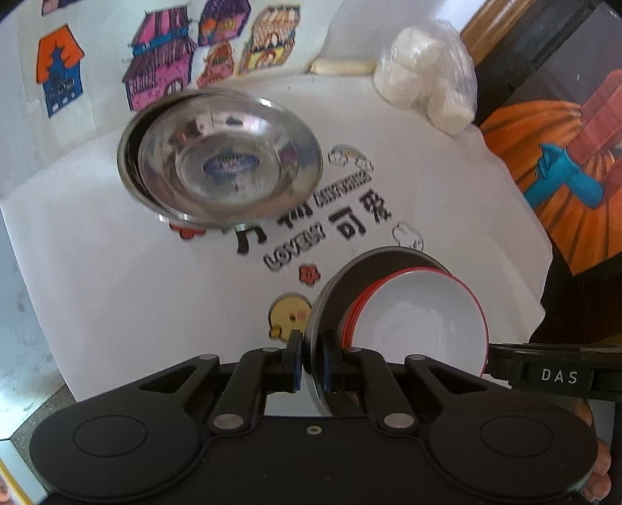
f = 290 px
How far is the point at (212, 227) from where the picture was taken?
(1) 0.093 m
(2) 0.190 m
2
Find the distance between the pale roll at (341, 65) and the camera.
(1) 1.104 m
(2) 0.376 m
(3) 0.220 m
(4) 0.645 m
2
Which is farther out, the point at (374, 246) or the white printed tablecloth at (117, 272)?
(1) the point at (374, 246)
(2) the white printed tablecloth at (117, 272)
1
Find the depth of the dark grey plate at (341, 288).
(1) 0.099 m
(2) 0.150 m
2
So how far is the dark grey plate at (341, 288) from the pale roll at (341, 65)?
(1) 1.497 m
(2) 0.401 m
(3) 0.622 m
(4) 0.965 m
2
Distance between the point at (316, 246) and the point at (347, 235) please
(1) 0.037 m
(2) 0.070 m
1
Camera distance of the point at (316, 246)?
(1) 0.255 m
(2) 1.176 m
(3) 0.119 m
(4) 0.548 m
1
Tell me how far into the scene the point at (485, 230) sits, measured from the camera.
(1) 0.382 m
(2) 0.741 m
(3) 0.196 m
1
